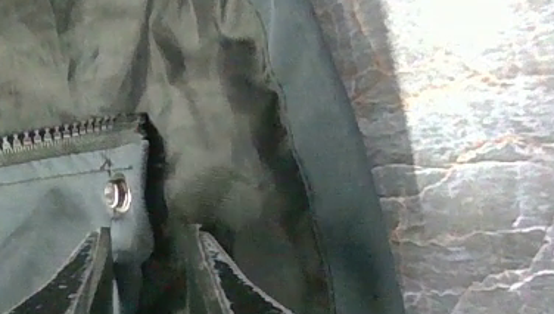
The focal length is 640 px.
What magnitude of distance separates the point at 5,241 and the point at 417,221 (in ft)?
0.376

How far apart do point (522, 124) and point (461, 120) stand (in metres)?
0.011

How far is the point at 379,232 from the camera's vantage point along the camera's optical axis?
0.441ft

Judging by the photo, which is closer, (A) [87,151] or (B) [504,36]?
(B) [504,36]

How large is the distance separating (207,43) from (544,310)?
0.088 m

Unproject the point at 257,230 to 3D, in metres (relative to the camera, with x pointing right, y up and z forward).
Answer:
(-0.005, -0.016, 0.143)

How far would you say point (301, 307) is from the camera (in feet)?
0.471

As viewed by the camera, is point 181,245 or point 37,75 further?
point 37,75

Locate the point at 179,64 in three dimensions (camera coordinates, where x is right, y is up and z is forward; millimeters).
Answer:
(-24, 22, 151)

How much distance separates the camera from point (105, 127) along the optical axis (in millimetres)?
158

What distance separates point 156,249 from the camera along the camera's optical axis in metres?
0.153

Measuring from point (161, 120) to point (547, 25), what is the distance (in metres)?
0.081

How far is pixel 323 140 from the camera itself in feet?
0.445

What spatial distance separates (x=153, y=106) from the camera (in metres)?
0.153

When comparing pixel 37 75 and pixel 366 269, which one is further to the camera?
pixel 37 75

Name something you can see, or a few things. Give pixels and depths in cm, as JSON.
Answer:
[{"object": "small silver snap", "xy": [120, 196], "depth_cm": 15.3}]

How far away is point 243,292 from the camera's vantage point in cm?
10.5

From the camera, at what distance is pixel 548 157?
0.421 ft
